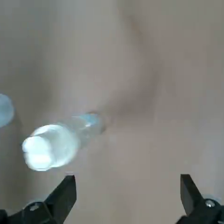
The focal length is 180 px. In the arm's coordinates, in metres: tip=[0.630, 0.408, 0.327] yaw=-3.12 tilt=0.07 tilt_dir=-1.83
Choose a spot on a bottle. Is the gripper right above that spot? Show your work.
Bottle: pixel (60, 142)
Where the gripper would land: (134, 127)
Gap right in the image ≈ -0.105 m
Gap up in the image ≈ 0.007 m (measured in the arm's xy plane; from this camera angle, the point appears below the landing spot)
Image right, in the arm's axes = (cos(yaw), sin(yaw)) = (cos(-3.12), sin(-3.12)) = (-1.000, -0.022)
Image up, in the arm's axes = (-sin(yaw), cos(yaw)) = (0.022, -1.000)
Move = gap right · image right + gap up · image up = -0.105 · (-1.000, -0.022) + 0.007 · (0.022, -1.000) = (0.105, -0.005) m
Target = tip + move = (0.630, 0.408) + (0.105, -0.005) = (0.735, 0.403) m
Distance to move = √(0.105² + (-0.005)²) = 0.105 m
Lined up (within 0.02 m)? 0.105 ≥ 0.02, so no
